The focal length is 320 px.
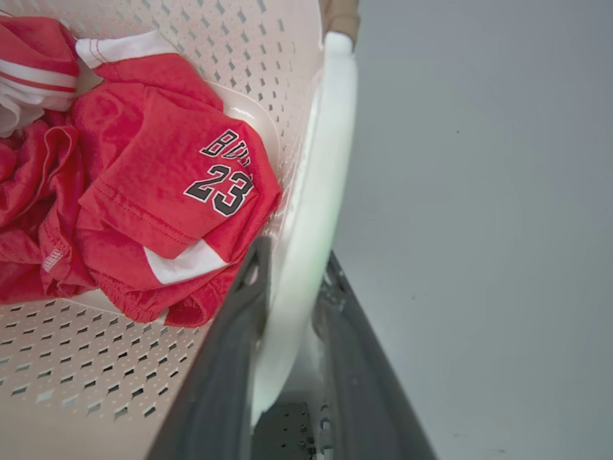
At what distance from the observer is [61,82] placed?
0.637 feet

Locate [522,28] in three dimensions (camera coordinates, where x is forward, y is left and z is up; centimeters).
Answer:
(39.4, -26.7, 24.9)

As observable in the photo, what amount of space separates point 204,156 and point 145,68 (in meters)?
0.08

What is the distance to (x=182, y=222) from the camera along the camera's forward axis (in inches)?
7.43

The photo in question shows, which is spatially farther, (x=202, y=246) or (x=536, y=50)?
(x=536, y=50)

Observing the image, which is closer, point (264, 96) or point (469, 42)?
point (264, 96)

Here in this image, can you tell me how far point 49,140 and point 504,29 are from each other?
1.623 ft

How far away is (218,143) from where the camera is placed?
0.21m

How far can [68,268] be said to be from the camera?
0.19 metres

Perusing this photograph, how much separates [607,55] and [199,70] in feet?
1.64

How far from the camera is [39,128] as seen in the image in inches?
7.50

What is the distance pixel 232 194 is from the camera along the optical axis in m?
0.20

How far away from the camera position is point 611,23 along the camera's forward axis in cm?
39.4

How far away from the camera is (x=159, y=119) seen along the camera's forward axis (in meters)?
0.19

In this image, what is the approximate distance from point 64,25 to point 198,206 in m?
0.17

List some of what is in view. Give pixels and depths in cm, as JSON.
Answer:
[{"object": "crumpled red jersey", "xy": [166, 165], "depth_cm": 19.4}]

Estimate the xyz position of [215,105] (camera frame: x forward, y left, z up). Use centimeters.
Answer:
(22.7, 6.7, 9.2)
